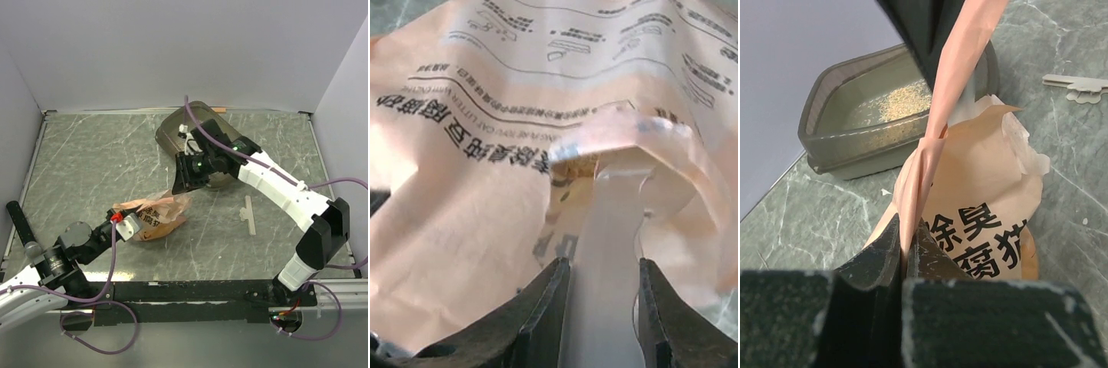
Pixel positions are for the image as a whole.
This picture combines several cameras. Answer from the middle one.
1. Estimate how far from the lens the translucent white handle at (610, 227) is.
14.6 centimetres
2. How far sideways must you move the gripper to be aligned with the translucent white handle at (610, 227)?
right 0.2 centimetres
